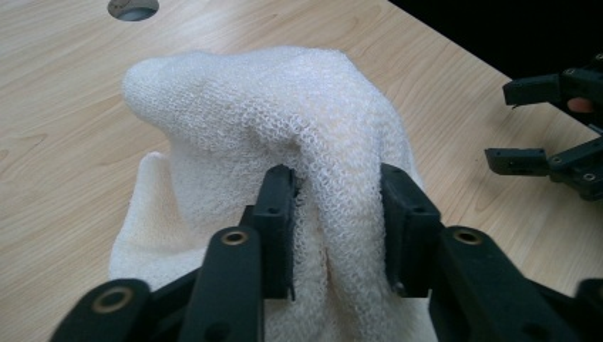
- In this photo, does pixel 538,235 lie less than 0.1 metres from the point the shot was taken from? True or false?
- false
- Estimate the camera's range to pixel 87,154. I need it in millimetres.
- Roughly 230 millimetres.
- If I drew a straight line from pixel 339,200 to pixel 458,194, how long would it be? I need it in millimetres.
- Around 205 millimetres.
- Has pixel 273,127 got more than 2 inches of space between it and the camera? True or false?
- true
